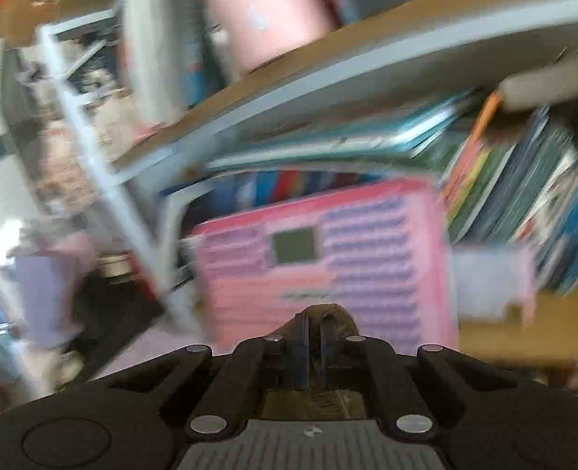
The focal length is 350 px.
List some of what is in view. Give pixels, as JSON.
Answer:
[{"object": "bookshelf", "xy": [370, 58]}]

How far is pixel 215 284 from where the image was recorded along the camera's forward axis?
18.24 inches

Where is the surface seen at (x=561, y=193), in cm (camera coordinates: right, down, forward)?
(22.6, -3.6, 22.5)

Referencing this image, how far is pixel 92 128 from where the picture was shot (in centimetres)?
47.2

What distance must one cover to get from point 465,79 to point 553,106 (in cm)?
7.9

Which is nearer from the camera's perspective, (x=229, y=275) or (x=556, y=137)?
(x=556, y=137)

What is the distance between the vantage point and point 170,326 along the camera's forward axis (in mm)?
591

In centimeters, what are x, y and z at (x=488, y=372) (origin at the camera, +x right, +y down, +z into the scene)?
(4.7, 3.3, 6.8)

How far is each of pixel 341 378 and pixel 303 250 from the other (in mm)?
274

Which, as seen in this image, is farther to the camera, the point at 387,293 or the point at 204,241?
the point at 204,241

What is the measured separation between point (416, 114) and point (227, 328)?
36.1 cm

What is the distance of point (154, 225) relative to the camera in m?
0.55

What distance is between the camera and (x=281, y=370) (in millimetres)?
93

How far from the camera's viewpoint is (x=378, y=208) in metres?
0.30

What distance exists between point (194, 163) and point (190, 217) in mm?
78

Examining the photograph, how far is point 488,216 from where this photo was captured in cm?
26.2

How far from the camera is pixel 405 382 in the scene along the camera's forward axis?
2.69 inches

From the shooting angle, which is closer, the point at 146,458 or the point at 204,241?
the point at 146,458
